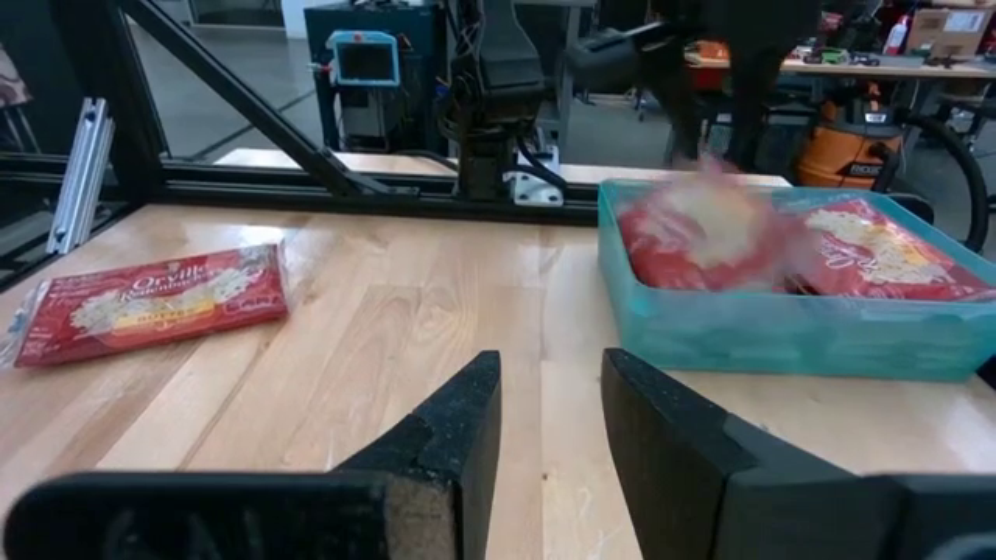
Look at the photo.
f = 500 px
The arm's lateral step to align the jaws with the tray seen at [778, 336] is 16 cm to the right.
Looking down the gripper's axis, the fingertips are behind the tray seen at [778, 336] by 19 cm.
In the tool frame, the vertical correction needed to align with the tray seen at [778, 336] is 9 cm down.
